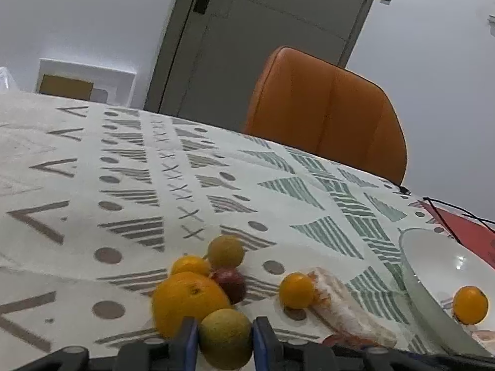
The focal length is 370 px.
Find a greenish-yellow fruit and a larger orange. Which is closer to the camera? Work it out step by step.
Greenish-yellow fruit: at (226, 344), depth ~ 13.1 cm
Larger orange: at (182, 295), depth ~ 18.3 cm
Depths: 13.1 < 18.3
Closer to the camera: greenish-yellow fruit
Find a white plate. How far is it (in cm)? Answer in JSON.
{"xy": [439, 266], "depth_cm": 36.6}
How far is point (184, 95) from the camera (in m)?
1.625
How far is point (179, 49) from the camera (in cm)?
149.3
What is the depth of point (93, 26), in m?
1.347
